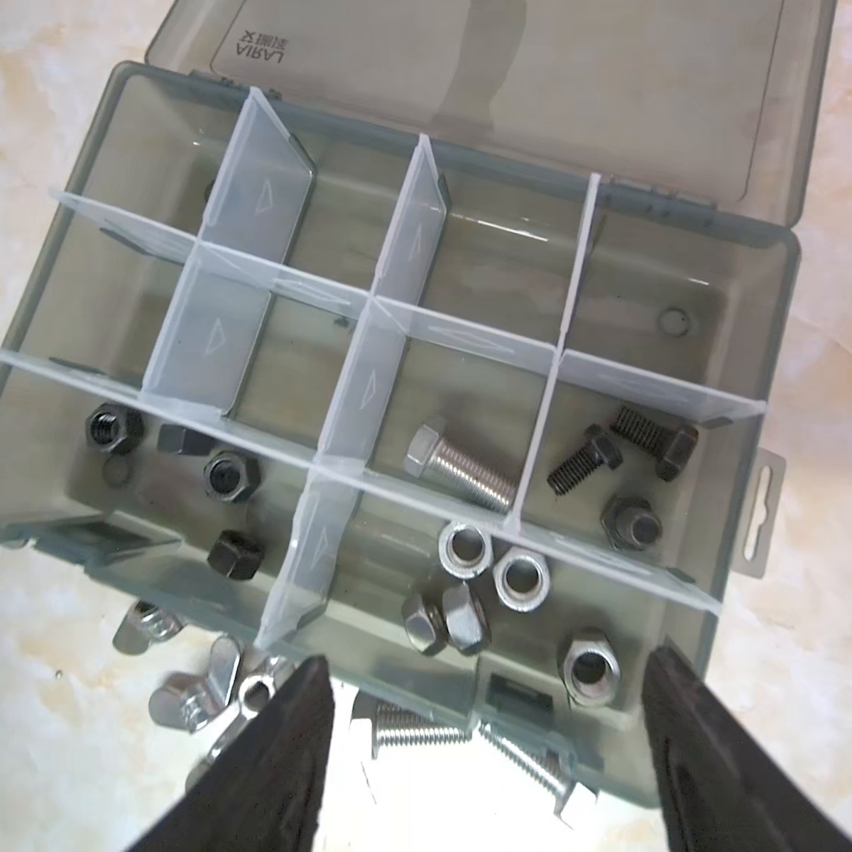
Question: How far to go forward till I'm level with the short black bolt seen at (598, 454)? Use millimetres.
Answer: 113

Question: Along the direction of approach, how far does the silver bolt seen at (437, 463) lie ahead of the tips? Use millimetres.
Answer: 114

Question: how much to nudge the hand left or right for the short black bolt seen at (598, 454)
Use millimetres. Count left as positive.
Answer: -44

Question: Relative to the TCP, is the silver bolt seen at (437, 463) off to the right? Return a boolean.
Answer: false

